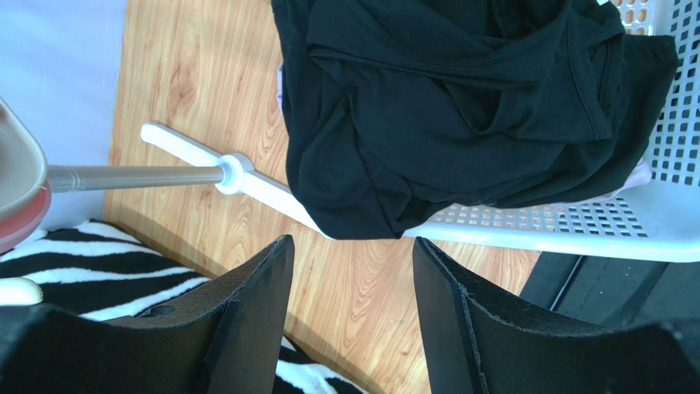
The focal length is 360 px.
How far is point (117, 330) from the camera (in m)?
0.042
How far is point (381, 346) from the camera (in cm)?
47.6
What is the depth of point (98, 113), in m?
0.606
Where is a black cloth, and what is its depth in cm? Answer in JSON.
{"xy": [470, 103], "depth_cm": 26.3}
